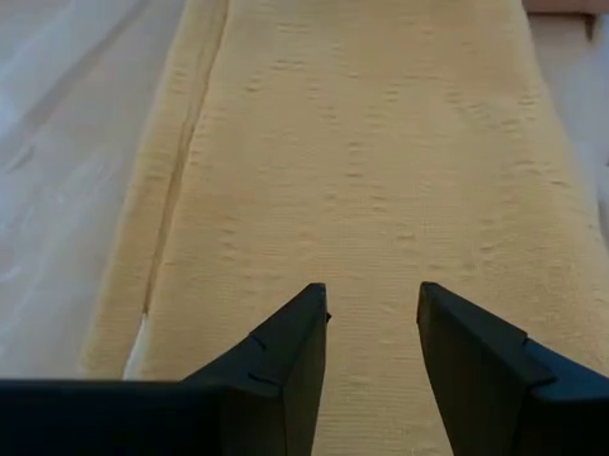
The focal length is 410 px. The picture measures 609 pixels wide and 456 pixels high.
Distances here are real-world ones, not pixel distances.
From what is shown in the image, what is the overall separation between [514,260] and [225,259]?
117 millimetres

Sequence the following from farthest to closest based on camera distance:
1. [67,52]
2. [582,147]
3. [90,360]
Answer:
[67,52]
[582,147]
[90,360]

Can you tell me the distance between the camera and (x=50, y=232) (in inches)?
6.93

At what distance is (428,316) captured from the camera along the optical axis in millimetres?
91

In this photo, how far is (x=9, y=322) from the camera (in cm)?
15.5

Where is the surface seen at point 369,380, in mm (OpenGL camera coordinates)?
(23, -53, -140)

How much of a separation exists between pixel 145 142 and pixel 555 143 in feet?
0.635

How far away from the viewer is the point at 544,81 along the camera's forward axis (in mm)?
210

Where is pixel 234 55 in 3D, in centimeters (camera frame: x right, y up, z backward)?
(-3.9, 9.6, -23.0)

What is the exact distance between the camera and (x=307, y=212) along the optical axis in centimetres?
17.9

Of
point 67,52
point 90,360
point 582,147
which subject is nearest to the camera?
point 90,360

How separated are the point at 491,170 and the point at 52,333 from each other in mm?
191

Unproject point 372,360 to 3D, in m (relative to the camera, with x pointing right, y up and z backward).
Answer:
(0.024, -0.047, -0.144)

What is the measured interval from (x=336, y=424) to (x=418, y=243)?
0.254 feet

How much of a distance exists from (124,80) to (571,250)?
233 mm

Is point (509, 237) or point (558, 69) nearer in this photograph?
point (509, 237)

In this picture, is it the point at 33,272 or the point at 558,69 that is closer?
the point at 33,272

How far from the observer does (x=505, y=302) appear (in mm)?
154

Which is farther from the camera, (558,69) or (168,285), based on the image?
(558,69)

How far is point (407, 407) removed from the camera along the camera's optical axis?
0.135 m

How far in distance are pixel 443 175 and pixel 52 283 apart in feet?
0.555

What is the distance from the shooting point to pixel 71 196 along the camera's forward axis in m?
0.185

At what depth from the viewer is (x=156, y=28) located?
0.250 m
